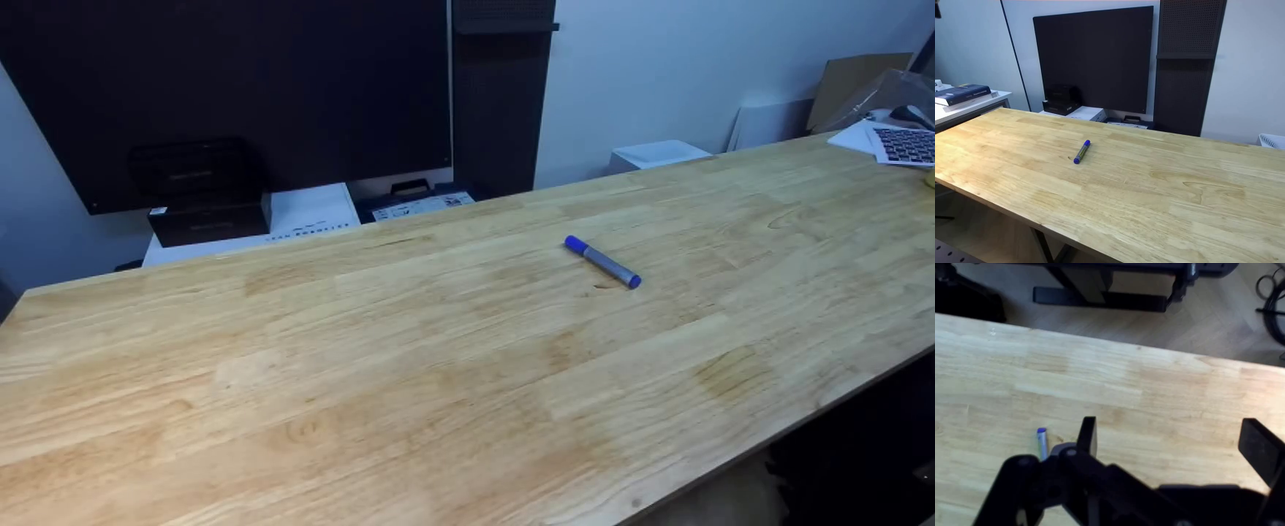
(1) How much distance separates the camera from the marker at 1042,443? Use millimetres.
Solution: Roughly 595mm from the viewpoint.
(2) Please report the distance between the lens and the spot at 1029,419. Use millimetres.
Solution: The spot at 1029,419 sits about 608mm away.
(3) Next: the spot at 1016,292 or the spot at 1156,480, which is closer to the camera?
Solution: The spot at 1156,480, I think.
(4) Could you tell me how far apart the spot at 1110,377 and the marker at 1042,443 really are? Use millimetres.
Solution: Straight line: 208mm.
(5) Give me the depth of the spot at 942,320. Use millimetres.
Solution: 600mm or so.
